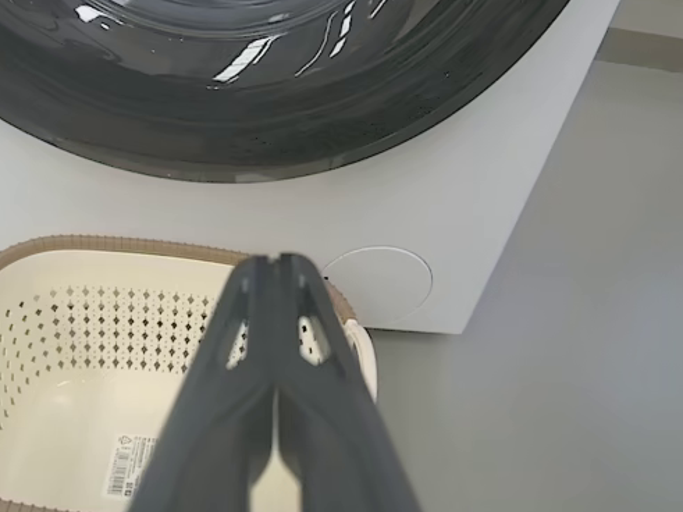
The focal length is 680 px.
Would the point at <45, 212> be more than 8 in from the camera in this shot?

yes

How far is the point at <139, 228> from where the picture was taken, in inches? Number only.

21.2

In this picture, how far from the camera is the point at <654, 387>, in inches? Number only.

27.5

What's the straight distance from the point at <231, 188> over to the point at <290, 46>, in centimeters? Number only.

14.2

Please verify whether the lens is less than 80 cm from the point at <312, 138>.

yes

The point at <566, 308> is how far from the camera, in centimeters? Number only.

76.0

